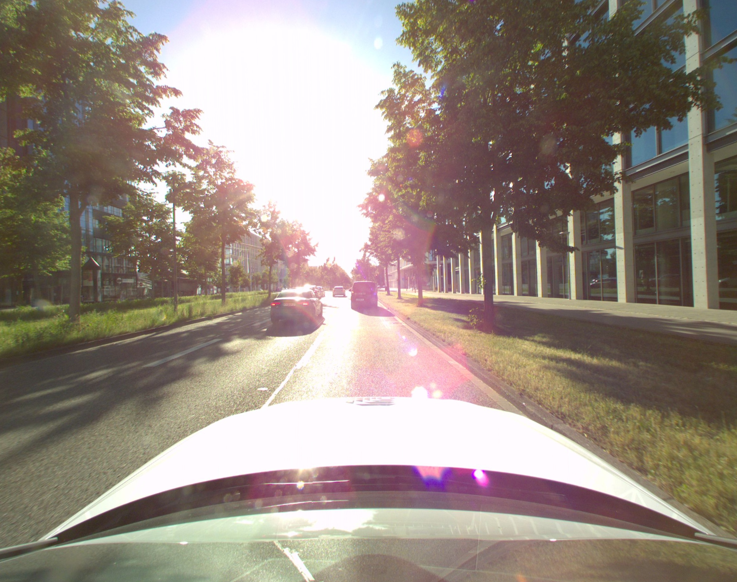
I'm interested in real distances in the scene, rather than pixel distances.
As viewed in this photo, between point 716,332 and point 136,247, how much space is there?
35.9 metres

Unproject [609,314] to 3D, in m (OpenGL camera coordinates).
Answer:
(9.57, -0.94, -12.02)

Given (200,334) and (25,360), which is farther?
(200,334)

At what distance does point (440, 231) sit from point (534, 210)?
924 centimetres

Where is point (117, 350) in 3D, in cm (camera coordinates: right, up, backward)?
(-613, -142, -730)

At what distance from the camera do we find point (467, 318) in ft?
38.5

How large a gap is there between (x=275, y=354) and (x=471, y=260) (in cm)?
3619

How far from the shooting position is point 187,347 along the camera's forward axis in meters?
7.37

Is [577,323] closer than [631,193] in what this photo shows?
Yes

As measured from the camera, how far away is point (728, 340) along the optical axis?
7.16m

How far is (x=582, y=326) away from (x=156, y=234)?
106 feet

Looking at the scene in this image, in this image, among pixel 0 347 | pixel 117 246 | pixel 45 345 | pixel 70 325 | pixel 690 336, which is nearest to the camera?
pixel 0 347

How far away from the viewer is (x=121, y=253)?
85.0ft

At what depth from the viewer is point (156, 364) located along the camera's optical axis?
5.90 metres

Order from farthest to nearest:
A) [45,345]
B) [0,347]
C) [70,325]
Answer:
[70,325] > [45,345] > [0,347]

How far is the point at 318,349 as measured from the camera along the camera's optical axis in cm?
703

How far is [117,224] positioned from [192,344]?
25594mm

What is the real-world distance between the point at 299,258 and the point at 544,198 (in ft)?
105

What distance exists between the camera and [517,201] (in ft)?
28.3

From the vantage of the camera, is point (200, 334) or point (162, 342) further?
point (200, 334)

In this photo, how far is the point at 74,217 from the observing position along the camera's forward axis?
8656 millimetres

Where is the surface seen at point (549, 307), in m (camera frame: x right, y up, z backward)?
(9.43, -0.82, -15.75)

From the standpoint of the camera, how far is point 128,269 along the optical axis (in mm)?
27532
